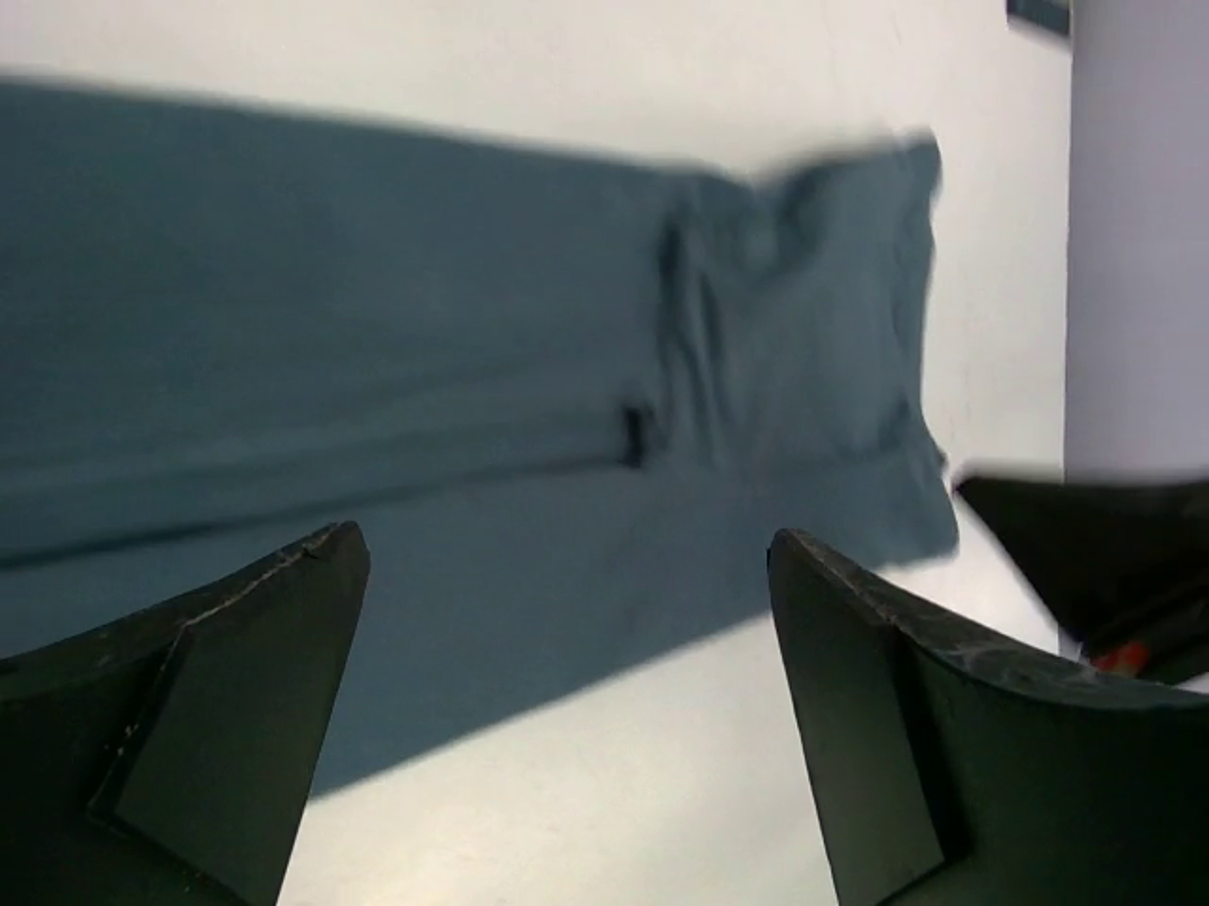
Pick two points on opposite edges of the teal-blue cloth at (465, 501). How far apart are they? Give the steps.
True size: about 24.4 cm
Endpoints: (452, 734), (487, 146)
Size in pixels = sqrt((487 - 452)^2 + (734 - 146)^2) = 589 px
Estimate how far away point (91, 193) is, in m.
0.22
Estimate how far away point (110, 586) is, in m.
0.24
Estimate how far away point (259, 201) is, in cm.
25.0
